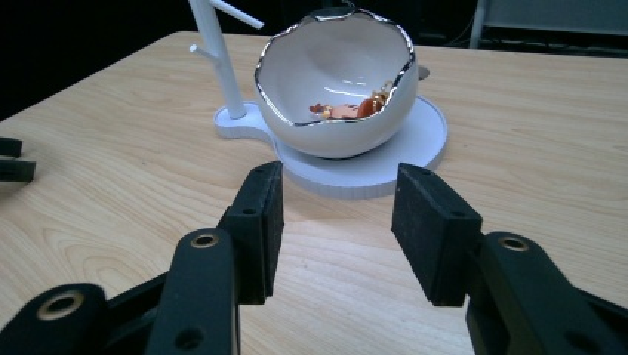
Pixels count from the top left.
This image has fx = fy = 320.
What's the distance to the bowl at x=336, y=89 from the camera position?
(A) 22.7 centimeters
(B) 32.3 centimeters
(B) 32.3 centimeters
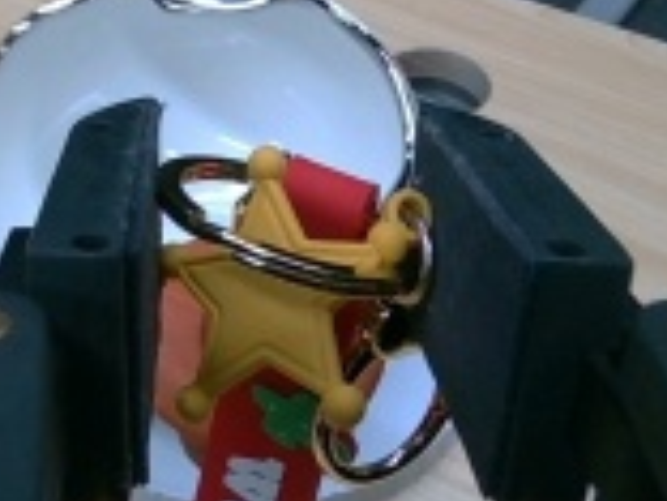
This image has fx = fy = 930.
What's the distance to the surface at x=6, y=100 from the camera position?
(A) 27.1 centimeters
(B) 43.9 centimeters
(A) 27.1 centimeters
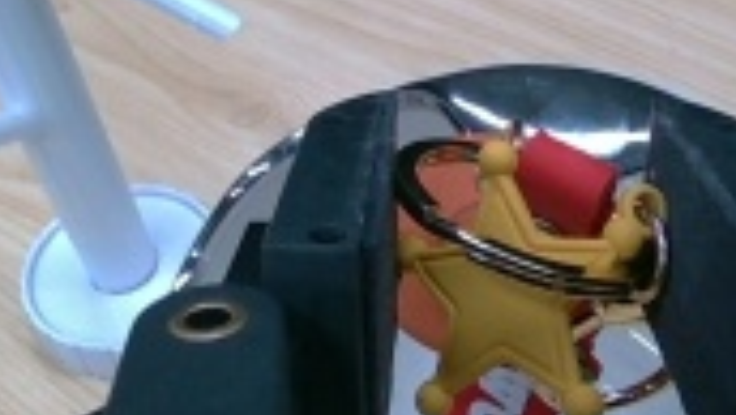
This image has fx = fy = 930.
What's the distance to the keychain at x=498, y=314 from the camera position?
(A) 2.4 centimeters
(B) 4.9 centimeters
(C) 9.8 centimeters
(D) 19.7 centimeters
(C) 9.8 centimeters
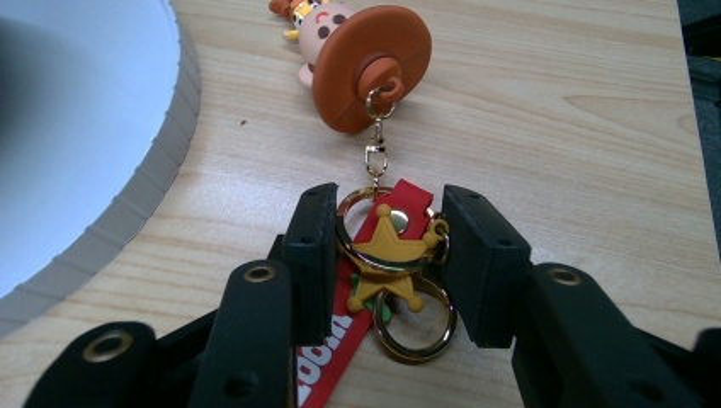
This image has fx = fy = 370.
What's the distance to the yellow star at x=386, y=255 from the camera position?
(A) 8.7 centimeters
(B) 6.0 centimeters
(A) 8.7 centimeters
